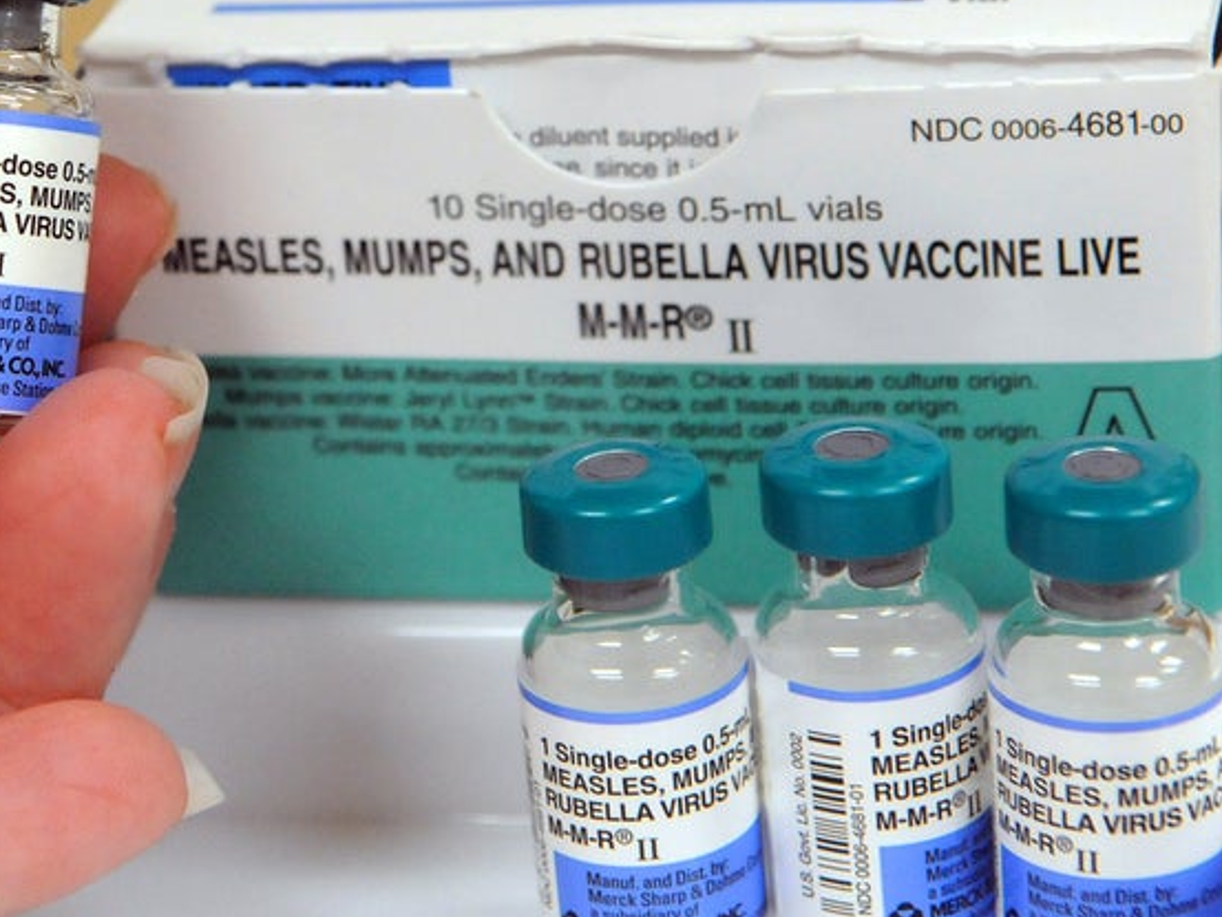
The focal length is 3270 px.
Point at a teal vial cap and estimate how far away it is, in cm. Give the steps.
Position in the image: (1103, 509)
Opposite edges: (1004, 509), (1201, 509)
Size in pixels = 1201 - 1004 = 197 px
Real size ≈ 1.4 cm
Depth = focal length · real size / size in pixels = 3270 · 1.4 / 197 = 23.2 cm
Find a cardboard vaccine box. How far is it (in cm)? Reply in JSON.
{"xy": [686, 202], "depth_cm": 26.6}
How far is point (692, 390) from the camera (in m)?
0.27
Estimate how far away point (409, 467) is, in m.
0.28
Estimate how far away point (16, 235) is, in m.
0.24
